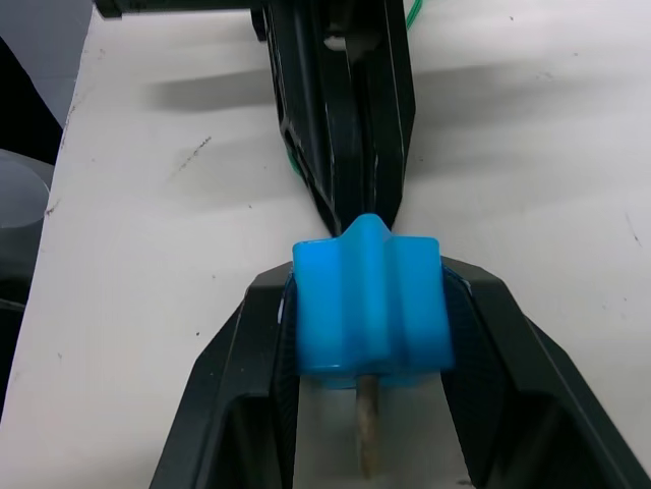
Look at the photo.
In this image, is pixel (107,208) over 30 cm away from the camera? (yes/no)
no
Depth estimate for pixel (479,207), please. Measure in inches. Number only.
4.6
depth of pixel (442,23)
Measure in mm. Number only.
159
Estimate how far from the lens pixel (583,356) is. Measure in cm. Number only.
9.6
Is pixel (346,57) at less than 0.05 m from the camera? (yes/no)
no
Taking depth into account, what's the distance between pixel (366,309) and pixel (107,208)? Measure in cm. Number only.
8.7
